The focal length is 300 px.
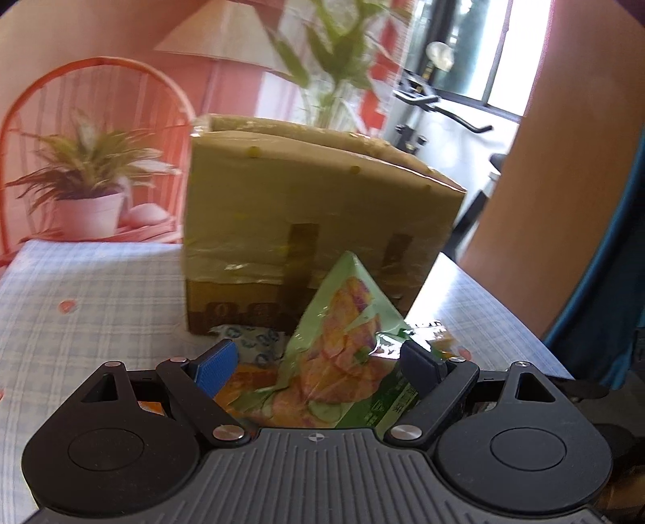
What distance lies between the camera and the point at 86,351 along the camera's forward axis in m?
0.25

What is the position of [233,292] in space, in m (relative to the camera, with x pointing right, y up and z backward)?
(-0.083, -0.019, -0.292)

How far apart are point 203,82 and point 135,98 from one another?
0.409ft

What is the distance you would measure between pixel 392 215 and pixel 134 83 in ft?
1.49

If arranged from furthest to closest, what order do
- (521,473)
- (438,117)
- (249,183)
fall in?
(438,117)
(249,183)
(521,473)

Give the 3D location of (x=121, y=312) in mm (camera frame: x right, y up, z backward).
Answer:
(-237, -48, -309)

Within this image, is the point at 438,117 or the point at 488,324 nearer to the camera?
the point at 488,324

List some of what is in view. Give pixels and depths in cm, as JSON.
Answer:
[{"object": "green snack bag", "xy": [343, 346], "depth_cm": 16.9}, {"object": "cardboard box", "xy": [315, 210], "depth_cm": 26.5}]

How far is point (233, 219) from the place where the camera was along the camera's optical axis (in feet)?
0.82

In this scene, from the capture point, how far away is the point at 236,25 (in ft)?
1.26

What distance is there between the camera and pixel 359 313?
0.18 metres

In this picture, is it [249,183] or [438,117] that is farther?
[438,117]

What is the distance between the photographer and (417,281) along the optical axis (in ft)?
1.20

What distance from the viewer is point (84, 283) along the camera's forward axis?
322mm

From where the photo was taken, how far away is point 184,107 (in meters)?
0.43

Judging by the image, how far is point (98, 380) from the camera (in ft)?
0.24

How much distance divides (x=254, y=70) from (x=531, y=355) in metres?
0.74

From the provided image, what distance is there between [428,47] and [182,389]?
2.18 metres
